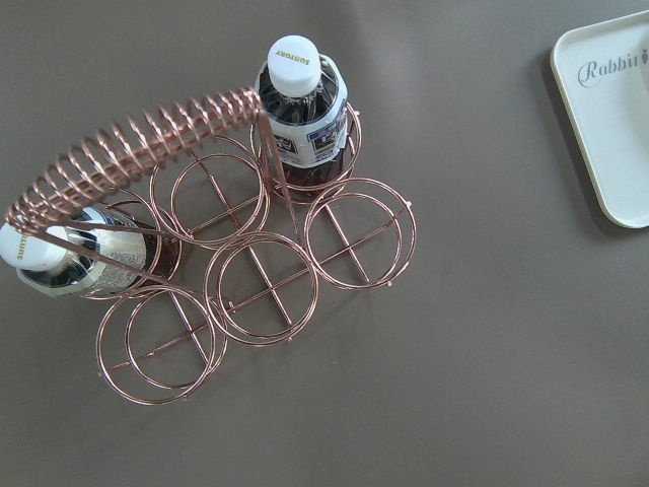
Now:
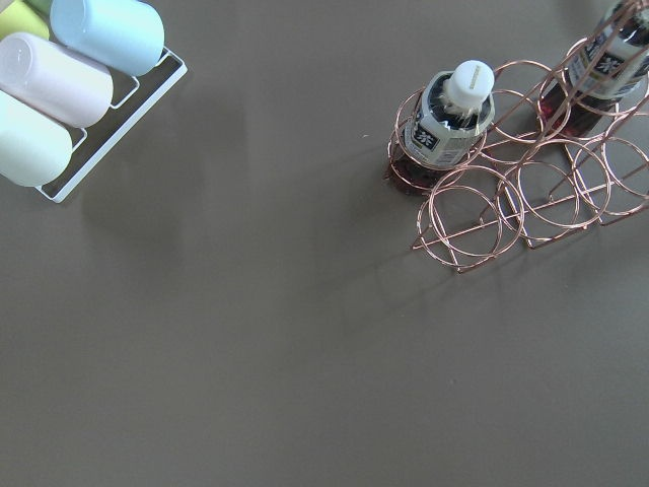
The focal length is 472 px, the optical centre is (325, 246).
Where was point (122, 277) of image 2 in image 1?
out of view
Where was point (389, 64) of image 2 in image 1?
[102, 124]
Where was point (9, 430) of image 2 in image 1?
out of view
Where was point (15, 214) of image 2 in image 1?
out of view
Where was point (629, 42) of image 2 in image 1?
[279, 121]
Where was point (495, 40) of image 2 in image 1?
[228, 72]
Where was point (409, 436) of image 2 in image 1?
out of view
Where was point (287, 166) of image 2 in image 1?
out of view
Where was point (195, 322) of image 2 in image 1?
out of view
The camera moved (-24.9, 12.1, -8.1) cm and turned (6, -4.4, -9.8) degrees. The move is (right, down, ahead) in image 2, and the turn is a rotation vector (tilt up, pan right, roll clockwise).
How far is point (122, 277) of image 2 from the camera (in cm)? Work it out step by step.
Same point in image 1: out of view, so can't triangulate
Depth by eye ≈ 53.5 cm
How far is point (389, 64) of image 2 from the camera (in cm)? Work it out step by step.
Same point in image 1: (102, 124)
Lens distortion: small
Corrected for the turn = (102, 124) rotated by (-6, 4.4, 9.8) degrees = (168, 147)
Disparity in x = 168 − 389 = -221 px
Pixels from centre = 168 − 325 = -157 px
Depth = (focal length × move right − pixels from centre × move ahead) ÷ disparity = (472 × (-24.9) − (-157) × (-8.1)) ÷ (-221) = (-11752.8 − 1271.7) ÷ (-221) = -13024.5 ÷ (-221) = 58.9 cm
